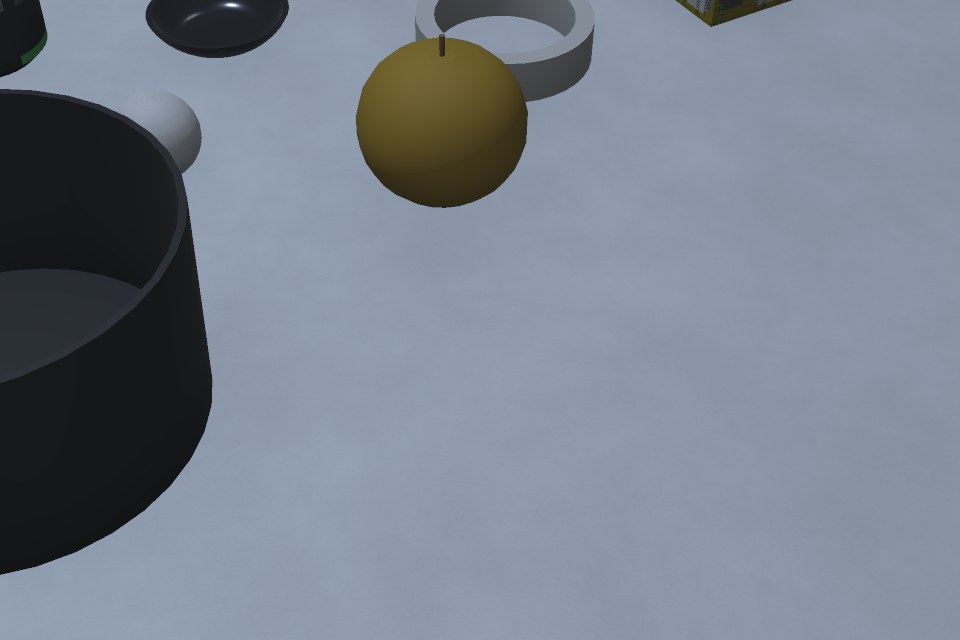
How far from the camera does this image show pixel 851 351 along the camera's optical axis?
1.843 feet

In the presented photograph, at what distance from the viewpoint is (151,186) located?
521mm

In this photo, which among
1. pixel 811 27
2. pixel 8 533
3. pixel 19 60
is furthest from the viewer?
pixel 811 27

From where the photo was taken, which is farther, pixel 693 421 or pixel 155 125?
pixel 155 125

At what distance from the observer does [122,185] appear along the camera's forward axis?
53.7 centimetres

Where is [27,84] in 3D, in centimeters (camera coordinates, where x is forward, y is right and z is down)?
(69.3, -23.8, -12.4)

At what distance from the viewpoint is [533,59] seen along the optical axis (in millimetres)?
675

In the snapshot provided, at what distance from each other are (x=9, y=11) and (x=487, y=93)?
26.7 centimetres

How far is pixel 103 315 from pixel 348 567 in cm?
16.9

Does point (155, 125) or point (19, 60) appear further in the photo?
point (19, 60)

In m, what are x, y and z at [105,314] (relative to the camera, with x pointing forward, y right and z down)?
(0.564, -0.160, -0.002)

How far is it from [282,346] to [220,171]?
0.13 metres

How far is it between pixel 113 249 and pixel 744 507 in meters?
0.28

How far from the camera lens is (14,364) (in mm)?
542

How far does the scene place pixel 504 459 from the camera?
515 millimetres

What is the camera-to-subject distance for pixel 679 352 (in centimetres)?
55.9

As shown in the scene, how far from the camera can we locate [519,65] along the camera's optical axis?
2.209ft
